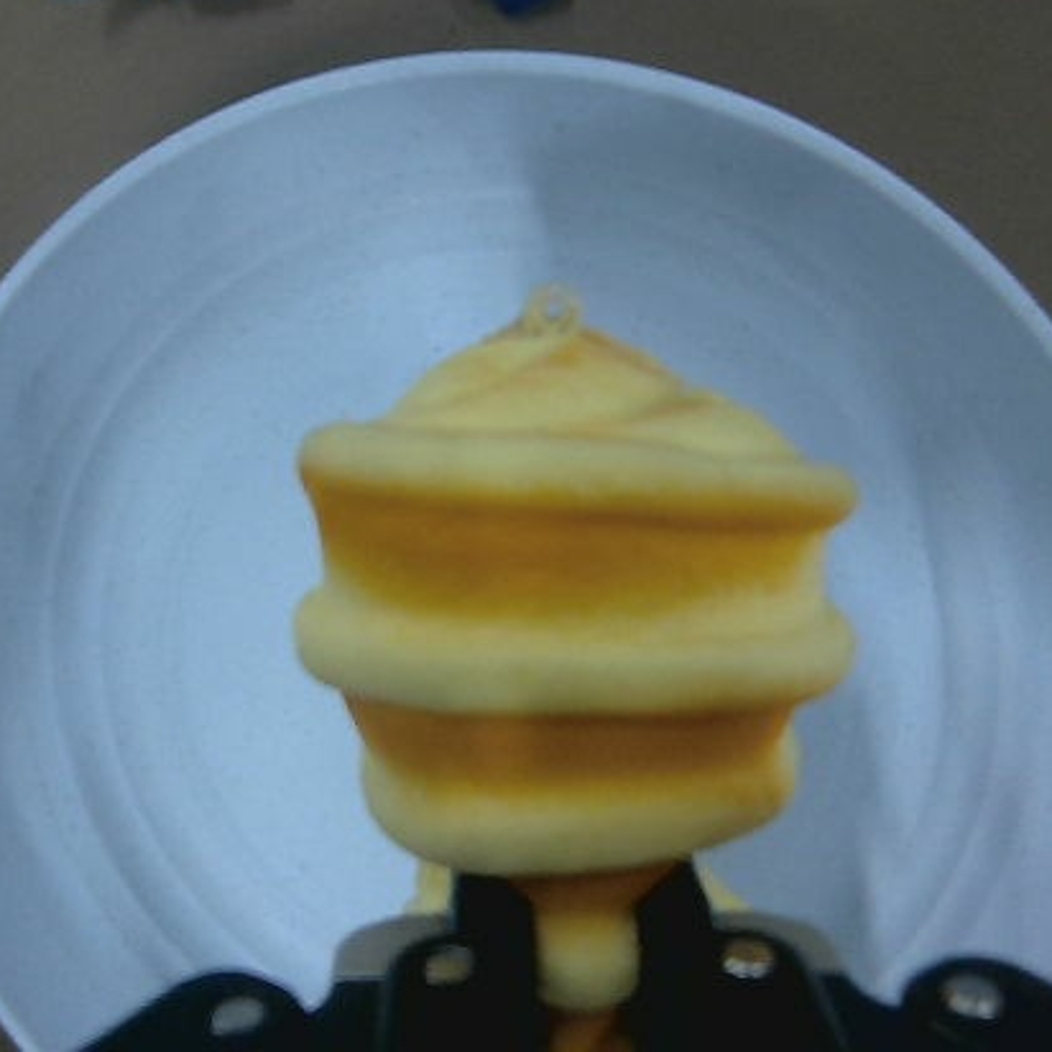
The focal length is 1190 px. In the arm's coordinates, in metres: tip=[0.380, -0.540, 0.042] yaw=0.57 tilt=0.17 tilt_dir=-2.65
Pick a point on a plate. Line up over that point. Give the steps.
Plate: at (123, 769)
Spot straight below the gripper: (586, 744)
Offset right in the image ≈ -0.083 m
Offset up in the image ≈ -0.005 m
Image right, in the arm's axes = (cos(yaw), sin(yaw)) = (cos(0.57), sin(0.57)) = (0.842, 0.540)
Image up, in the arm's axes = (-sin(yaw), cos(yaw)) = (-0.540, 0.842)
Move = offset right * image right + offset up * image up = -0.083 * (0.842, 0.540) + (-0.005) * (-0.540, 0.842) = (-0.067, -0.049) m
New position = tip + move = (0.380, -0.540) + (-0.067, -0.049) = (0.313, -0.589) m
Length of the move = sqrt((-0.067)^2 + (-0.049)^2) = 0.083 m
Lined up already (within 0.02 m)? 0.083 >= 0.02, so no
